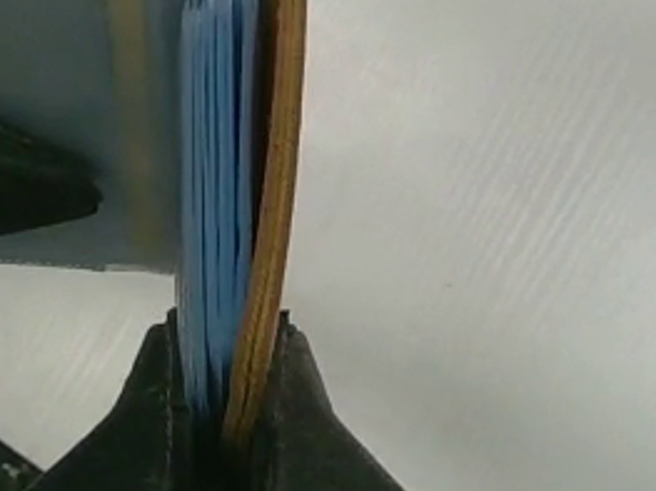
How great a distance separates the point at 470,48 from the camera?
42.3 centimetres

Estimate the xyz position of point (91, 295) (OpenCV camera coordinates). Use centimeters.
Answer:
(-10.9, 2.3, 44.5)

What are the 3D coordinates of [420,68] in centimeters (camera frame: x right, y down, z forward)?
(4.0, -7.7, 42.6)

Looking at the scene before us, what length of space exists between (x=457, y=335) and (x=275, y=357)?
0.303 meters

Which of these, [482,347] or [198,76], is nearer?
[198,76]

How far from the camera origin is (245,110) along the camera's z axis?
12.2 centimetres

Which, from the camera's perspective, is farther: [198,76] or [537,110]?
[537,110]

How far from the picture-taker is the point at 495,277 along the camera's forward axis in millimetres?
419

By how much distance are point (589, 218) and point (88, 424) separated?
0.237m

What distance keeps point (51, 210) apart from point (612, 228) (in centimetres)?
28.7

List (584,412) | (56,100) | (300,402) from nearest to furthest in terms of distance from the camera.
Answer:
(300,402)
(56,100)
(584,412)

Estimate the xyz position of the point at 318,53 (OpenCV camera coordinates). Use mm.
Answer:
(-5, -85, 434)

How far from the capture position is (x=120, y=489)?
0.086m

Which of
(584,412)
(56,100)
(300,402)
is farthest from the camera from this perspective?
(584,412)

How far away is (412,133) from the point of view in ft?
1.396

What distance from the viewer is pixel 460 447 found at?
0.419m

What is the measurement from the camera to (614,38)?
1.359 feet

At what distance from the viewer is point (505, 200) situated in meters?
0.419

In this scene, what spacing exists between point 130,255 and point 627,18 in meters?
0.287

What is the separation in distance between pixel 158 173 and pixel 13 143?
0.086 ft

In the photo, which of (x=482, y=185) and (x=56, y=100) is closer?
(x=56, y=100)

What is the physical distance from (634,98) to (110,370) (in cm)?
25.7

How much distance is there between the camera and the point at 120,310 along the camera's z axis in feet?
1.455
